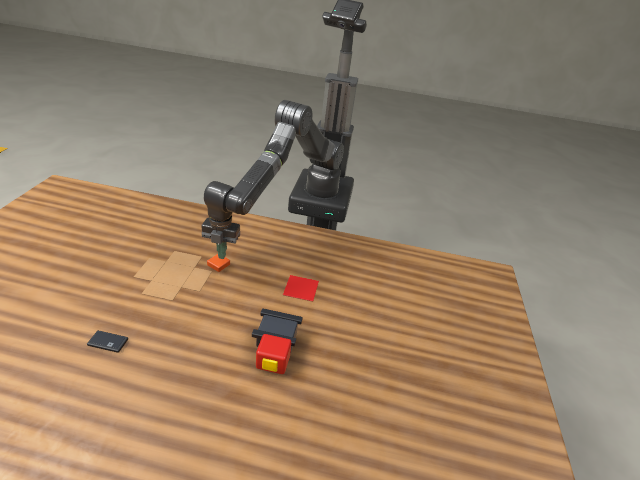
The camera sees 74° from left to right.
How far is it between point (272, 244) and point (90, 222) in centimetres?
66.4

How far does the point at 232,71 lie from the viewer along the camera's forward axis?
5.815 meters

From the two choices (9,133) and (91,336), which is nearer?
(91,336)

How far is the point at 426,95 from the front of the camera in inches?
233.30

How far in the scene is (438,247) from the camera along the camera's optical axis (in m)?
3.021

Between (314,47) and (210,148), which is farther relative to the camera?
(314,47)

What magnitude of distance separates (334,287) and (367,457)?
1.839 ft

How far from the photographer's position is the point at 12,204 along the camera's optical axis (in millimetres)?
1580

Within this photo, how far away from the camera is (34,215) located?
1542 mm

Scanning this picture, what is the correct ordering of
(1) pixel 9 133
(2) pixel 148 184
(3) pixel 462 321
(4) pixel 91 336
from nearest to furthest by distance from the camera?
(4) pixel 91 336
(3) pixel 462 321
(2) pixel 148 184
(1) pixel 9 133

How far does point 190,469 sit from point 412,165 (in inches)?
140.35

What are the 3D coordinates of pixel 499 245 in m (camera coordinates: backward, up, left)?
(-3.128, -0.040, -1.318)

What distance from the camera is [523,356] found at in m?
1.263

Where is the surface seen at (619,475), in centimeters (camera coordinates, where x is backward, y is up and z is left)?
(-181.8, -100.5, -127.8)

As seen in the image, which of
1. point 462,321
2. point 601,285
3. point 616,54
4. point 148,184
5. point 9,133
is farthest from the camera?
point 616,54

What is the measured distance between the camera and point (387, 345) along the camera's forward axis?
1.239 metres

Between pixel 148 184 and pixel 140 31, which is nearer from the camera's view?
pixel 148 184

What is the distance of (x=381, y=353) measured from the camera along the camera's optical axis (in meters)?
1.213

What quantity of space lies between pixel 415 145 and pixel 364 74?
6.615ft

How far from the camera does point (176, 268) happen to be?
1.397m

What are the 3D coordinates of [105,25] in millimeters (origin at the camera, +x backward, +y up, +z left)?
(-6203, 3124, 3124)

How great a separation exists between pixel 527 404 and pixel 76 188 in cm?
175.8

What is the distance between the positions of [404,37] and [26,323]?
5.609m
